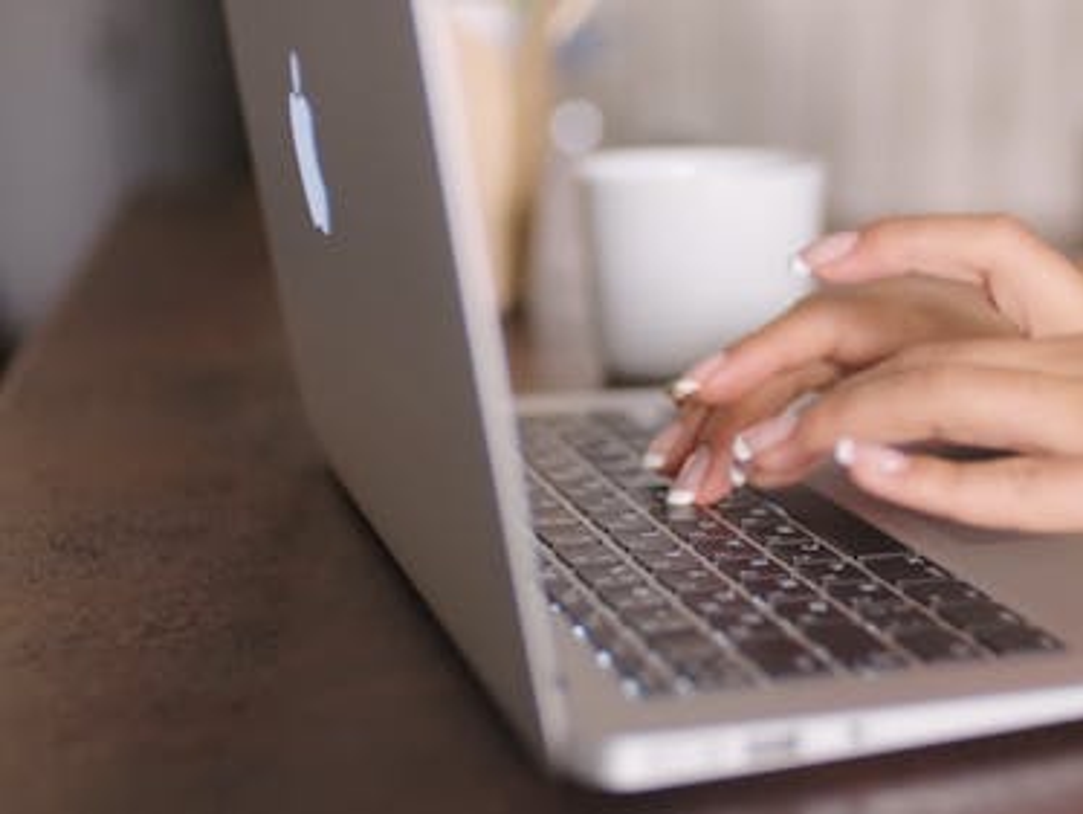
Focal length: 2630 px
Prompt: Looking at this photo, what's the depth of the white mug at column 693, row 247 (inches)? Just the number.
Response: 40.8

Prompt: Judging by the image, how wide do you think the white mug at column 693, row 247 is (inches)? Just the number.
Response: 3.6

